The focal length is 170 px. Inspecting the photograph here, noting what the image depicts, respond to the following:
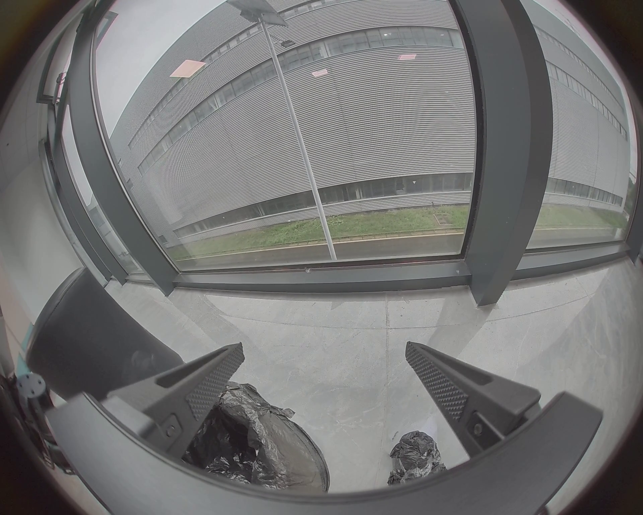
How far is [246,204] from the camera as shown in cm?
50.2

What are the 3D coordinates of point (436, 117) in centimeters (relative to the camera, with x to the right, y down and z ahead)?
(23.9, -29.2, 25.4)

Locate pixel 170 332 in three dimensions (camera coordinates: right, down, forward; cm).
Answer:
(-65.1, 32.1, 57.9)

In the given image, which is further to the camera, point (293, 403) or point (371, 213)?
point (371, 213)

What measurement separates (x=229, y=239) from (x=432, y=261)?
0.694 meters

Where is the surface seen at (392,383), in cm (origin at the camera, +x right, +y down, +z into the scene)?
(15.6, 26.9, 31.2)

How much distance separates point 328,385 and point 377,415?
0.410 ft

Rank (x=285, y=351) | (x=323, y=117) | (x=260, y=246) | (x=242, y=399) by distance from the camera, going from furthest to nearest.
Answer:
(x=260, y=246) → (x=285, y=351) → (x=323, y=117) → (x=242, y=399)

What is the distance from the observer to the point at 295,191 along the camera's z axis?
44.5cm

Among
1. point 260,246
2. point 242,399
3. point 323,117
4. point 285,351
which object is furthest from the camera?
point 260,246

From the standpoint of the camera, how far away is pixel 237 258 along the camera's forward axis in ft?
2.200

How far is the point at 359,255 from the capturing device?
0.528 m

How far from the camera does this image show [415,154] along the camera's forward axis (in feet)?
1.044

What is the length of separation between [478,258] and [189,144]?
0.874 meters

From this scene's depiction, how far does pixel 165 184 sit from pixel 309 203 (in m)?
0.601

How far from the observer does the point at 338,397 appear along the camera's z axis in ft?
1.041

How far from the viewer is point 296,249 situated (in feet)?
1.871

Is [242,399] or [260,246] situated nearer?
[242,399]

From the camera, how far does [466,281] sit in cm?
38.9

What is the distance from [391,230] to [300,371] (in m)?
0.428

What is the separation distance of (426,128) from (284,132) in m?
0.317

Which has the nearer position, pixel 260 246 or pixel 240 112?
pixel 240 112

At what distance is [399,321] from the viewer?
0.405m
